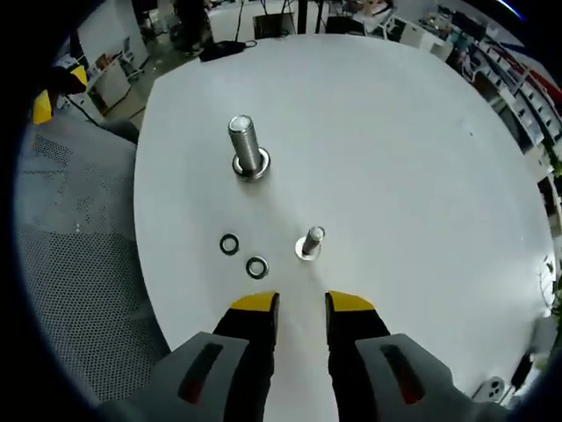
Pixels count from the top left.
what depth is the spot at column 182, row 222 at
I'd estimate 163 mm.
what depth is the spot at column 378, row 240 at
I'd estimate 158 mm.
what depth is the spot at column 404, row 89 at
I'd estimate 258 mm.
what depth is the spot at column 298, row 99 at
I'd estimate 224 mm.
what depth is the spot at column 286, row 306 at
I'd estimate 139 mm.
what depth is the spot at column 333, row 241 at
I'd estimate 158 mm.
